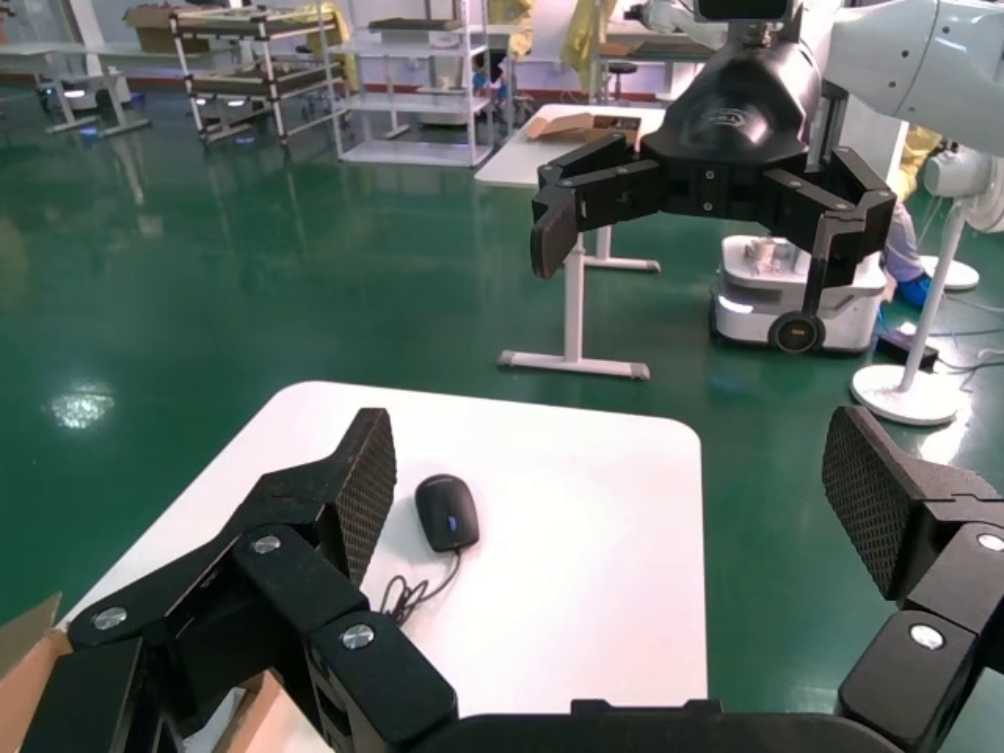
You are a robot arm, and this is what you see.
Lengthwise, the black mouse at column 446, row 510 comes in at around 8.0cm.
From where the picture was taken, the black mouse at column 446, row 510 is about 70.0cm away.
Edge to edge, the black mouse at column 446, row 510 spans 5.6cm.
